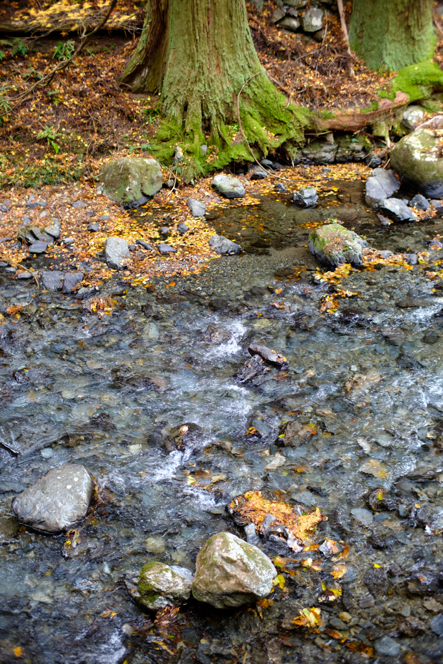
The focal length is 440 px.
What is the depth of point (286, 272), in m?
6.562
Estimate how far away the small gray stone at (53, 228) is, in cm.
735.5
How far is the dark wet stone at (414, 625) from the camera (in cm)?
250.8
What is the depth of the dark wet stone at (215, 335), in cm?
532.0
